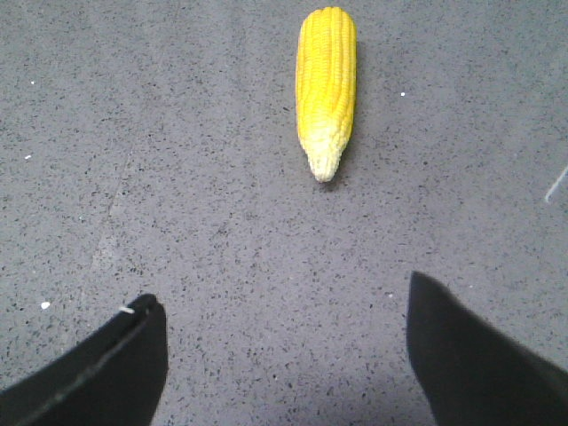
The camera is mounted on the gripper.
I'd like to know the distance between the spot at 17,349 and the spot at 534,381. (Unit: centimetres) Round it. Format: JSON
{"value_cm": 28}
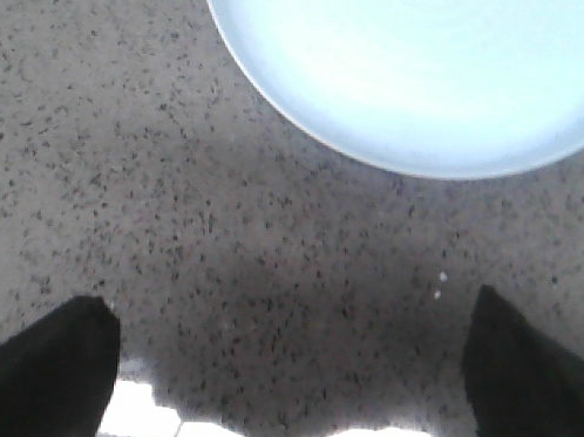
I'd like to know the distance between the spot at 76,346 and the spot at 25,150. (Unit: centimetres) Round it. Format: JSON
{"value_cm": 16}
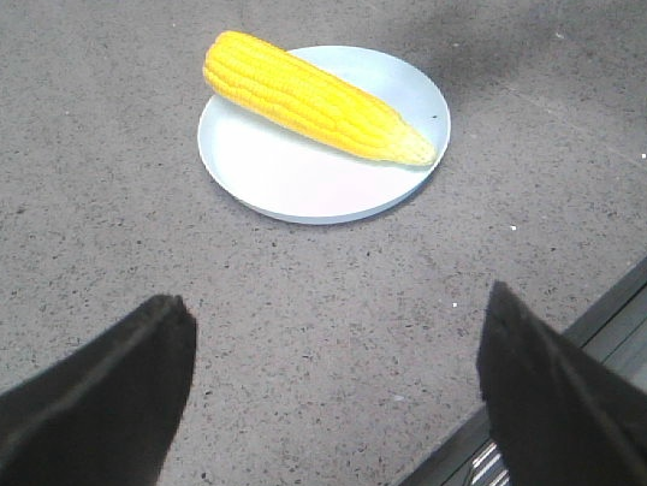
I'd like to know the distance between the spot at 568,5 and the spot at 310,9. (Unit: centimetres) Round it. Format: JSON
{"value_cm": 24}
